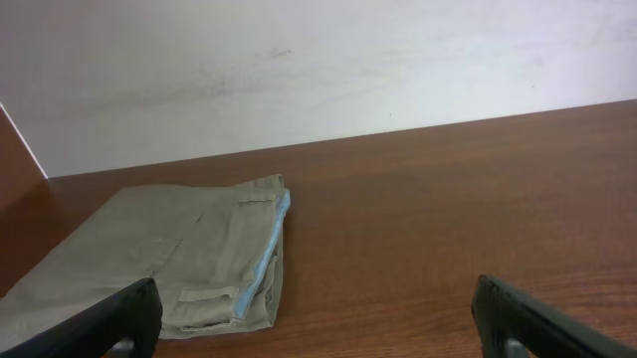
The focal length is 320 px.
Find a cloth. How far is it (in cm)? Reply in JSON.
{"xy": [193, 238], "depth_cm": 37.6}
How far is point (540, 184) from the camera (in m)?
0.415
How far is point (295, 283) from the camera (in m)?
0.325
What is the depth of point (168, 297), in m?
0.283
